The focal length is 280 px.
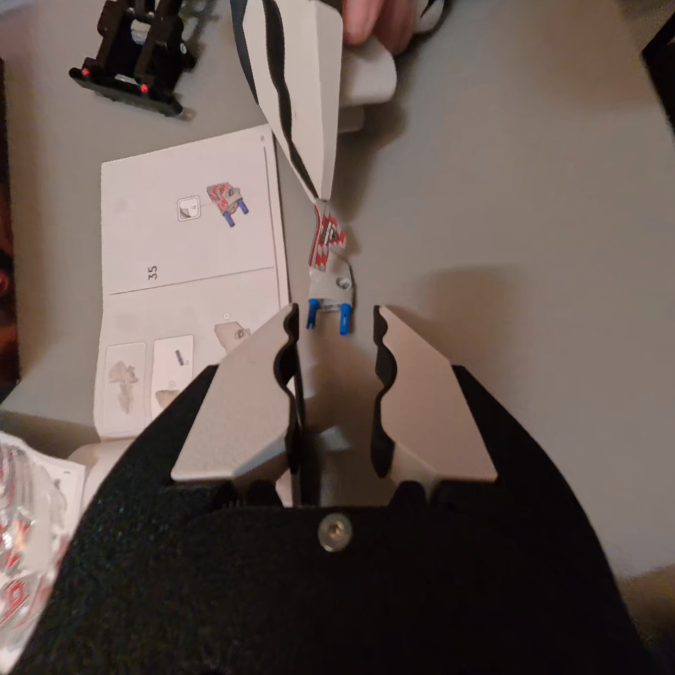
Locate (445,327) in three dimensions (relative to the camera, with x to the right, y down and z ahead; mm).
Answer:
(61, -6, 160)

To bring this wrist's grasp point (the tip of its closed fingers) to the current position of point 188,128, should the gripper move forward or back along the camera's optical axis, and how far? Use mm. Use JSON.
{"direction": "forward", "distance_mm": 45}

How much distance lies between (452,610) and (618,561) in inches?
6.52

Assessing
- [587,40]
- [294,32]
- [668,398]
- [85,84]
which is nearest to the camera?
[294,32]

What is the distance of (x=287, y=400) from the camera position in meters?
0.081

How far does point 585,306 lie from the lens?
0.152 metres

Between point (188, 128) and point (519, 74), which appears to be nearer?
point (519, 74)

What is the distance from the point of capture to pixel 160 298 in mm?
184

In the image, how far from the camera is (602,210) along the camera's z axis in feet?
0.512

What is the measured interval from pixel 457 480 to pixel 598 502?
0.454ft

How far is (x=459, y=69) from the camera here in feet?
0.581

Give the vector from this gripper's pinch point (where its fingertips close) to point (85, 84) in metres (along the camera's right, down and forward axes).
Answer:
(-0.175, -0.161, 0.044)

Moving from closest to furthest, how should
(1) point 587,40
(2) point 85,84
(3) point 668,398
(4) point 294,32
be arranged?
1. (4) point 294,32
2. (3) point 668,398
3. (1) point 587,40
4. (2) point 85,84

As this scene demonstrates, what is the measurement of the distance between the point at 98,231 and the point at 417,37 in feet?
0.819

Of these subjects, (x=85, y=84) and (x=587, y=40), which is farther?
(x=85, y=84)

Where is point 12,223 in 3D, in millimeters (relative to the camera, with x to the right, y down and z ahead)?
(-239, -84, 208)

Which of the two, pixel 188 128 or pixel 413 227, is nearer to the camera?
pixel 413 227

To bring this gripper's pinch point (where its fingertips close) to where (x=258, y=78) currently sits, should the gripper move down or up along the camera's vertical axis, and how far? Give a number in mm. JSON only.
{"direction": "up", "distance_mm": 118}

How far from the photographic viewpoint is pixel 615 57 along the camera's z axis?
16.5 cm

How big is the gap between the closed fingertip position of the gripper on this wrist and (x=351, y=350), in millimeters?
27

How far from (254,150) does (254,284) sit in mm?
92

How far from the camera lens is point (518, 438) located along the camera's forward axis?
0.233ft

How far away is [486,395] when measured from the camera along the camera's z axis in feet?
0.275

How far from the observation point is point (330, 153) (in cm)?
12.7

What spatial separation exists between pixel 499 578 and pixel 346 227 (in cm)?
16.9

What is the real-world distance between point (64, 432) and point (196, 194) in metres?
0.177

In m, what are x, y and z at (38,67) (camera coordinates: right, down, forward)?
(-0.234, -0.212, 0.222)
